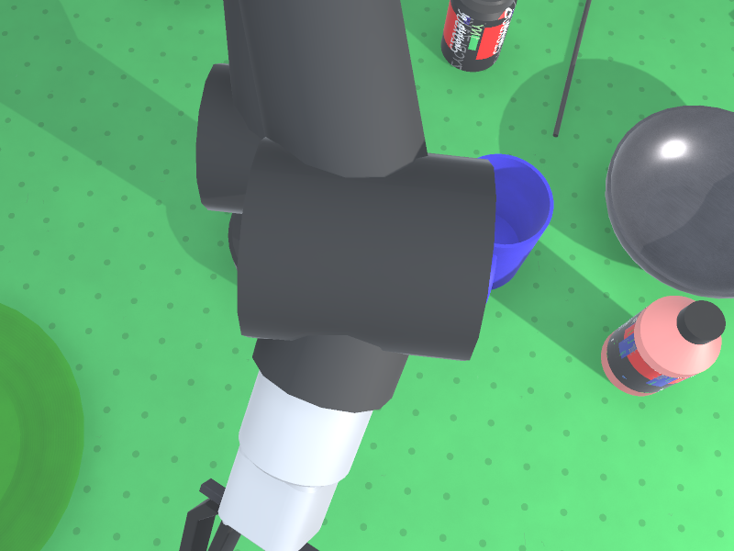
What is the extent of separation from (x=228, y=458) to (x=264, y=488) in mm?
235

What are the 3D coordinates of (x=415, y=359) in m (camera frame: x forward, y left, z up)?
(0.638, -0.042, -0.074)

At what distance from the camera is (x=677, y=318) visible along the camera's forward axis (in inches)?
21.11

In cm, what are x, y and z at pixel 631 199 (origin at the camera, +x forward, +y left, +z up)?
(69.1, -25.2, 7.2)

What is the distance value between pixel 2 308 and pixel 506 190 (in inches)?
17.60

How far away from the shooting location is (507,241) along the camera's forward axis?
67.5 cm

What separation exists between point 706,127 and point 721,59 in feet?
0.402

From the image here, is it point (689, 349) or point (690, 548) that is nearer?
point (689, 349)

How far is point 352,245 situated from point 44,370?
409 millimetres

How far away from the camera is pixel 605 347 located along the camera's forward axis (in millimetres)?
639

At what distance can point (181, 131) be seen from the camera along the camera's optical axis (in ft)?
2.318

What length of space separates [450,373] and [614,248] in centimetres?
19.9

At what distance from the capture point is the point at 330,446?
363mm

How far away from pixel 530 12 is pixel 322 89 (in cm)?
53.0

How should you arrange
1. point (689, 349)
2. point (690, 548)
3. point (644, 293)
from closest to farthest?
point (689, 349) → point (690, 548) → point (644, 293)

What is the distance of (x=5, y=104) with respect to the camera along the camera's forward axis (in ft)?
2.329

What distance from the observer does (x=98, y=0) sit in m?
0.755

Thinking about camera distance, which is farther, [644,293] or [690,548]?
[644,293]

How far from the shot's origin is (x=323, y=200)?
1.029 ft

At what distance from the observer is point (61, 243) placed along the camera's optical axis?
66.3 cm

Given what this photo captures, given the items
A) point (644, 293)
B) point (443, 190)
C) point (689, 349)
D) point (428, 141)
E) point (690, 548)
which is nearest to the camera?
point (443, 190)

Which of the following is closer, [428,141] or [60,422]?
[60,422]

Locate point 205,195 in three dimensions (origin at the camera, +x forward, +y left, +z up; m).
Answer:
(0.476, 0.106, 0.053)
